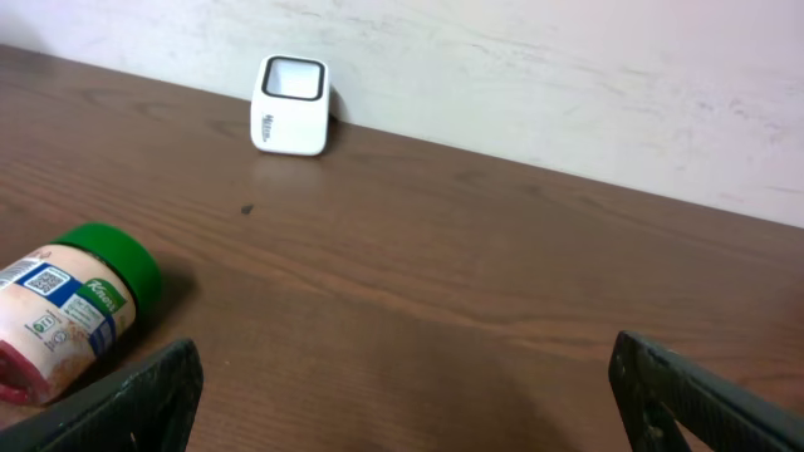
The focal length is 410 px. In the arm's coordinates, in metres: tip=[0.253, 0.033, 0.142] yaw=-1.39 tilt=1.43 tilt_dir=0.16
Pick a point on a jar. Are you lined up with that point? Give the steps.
Jar: pixel (68, 320)
Where the gripper would land if it went straight down: below the picture
Gap right in the picture ≈ -0.154 m
Gap up in the picture ≈ 0.081 m
Picture right, in the arm's axes = (cos(yaw), sin(yaw)) = (cos(-1.39), sin(-1.39)) = (0.180, -0.984)
Picture up, in the arm's axes = (-sin(yaw), cos(yaw)) = (0.984, 0.180)
Move = gap right × picture right + gap up × picture up = -0.154 × (0.180, -0.984) + 0.081 × (0.984, 0.180) = (0.052, 0.166) m
New position = tip + move = (0.253, 0.033) + (0.052, 0.166) = (0.305, 0.199) m
Distance to move = √(0.052² + 0.166²) = 0.174 m
Lined up (within 0.02 m)? 0.174 ≥ 0.02, so no
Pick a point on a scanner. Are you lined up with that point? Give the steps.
Scanner: pixel (290, 104)
Where the gripper would land if it went straight down: below the picture
Gap right in the picture ≈ -0.117 m
Gap up in the picture ≈ 0.406 m
Picture right, in the arm's axes = (cos(yaw), sin(yaw)) = (cos(-1.39), sin(-1.39)) = (0.180, -0.984)
Picture up, in the arm's axes = (-sin(yaw), cos(yaw)) = (0.984, 0.180)
Move = gap right × picture right + gap up × picture up = -0.117 × (0.180, -0.984) + 0.406 × (0.984, 0.180) = (0.378, 0.188) m
New position = tip + move = (0.253, 0.033) + (0.378, 0.188) = (0.631, 0.221) m
Distance to move = √(0.378² + 0.188²) = 0.422 m
Lined up (within 0.02 m)? 0.422 ≥ 0.02, so no
